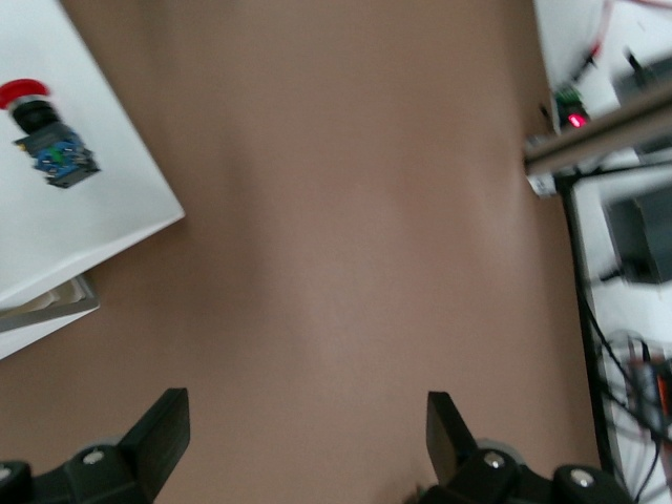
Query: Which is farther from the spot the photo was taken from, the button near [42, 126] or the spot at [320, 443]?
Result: the spot at [320, 443]
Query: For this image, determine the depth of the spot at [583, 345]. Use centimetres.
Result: ~55.1 cm
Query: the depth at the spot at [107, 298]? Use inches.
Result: ~18.8 in
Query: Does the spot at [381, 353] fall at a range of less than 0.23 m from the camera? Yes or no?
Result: no
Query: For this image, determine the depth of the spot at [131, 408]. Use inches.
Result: ~18.9 in
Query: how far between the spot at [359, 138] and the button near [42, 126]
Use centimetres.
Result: ~33.2 cm
